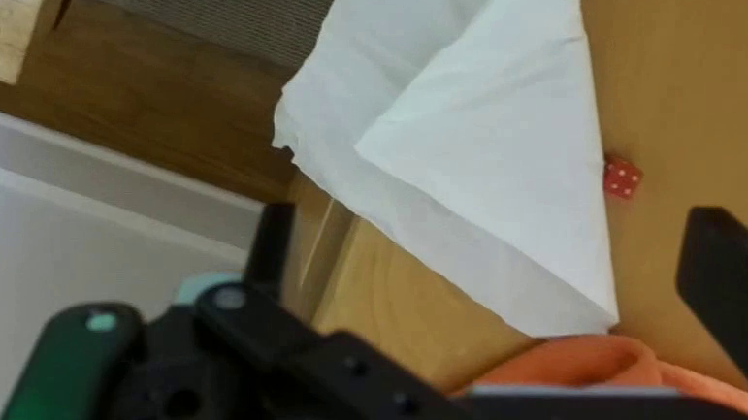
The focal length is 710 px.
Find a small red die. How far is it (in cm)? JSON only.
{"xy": [623, 177], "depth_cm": 33.5}
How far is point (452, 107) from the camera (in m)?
0.312
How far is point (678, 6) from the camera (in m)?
0.327
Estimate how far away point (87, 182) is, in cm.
102.5
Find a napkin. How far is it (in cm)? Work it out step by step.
Pixel: (485, 104)
Edges: (276, 107), (593, 85)
Size in pixels = √((593 − 276)² + (107 − 85)²) = 318 px
Real size ≈ 14.4 cm
Depth = focal length × real size / size in pixels = 710 × 14.4 / 318 = 32.2 cm
